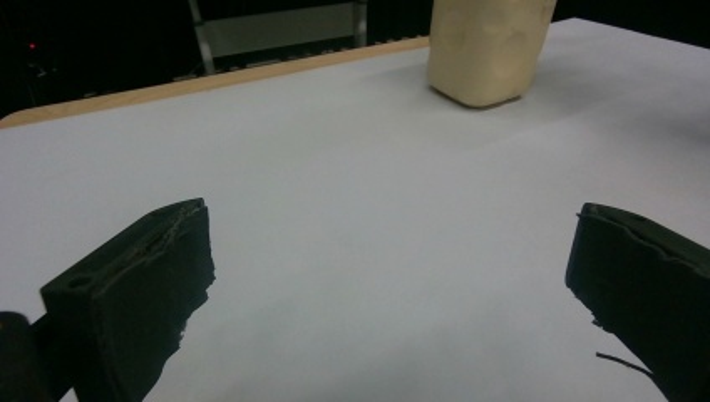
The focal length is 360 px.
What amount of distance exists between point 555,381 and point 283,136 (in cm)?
24.7

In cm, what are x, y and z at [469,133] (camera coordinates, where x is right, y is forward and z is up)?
(9.7, 30.8, 5.8)

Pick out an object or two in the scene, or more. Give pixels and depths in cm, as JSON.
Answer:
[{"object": "cup", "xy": [486, 51], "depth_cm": 30.3}]

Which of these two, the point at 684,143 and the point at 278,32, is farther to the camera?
the point at 278,32

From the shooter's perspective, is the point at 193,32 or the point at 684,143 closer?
the point at 684,143

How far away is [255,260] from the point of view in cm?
20.0

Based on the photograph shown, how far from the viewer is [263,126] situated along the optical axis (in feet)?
1.04

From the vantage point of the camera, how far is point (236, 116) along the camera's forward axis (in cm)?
33.3

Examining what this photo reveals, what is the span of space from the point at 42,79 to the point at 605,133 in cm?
168.4

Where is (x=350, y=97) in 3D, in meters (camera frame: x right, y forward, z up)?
(-0.004, 0.364, 0.104)

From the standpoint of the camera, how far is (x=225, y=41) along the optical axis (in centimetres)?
157.8

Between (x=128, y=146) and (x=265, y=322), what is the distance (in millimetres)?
214

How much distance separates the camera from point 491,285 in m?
0.19

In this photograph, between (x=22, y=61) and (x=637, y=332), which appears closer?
(x=637, y=332)

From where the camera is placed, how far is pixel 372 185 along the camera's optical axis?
0.25 m

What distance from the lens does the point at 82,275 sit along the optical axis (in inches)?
2.24

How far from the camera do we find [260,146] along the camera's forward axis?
0.962 feet

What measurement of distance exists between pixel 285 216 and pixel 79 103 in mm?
341
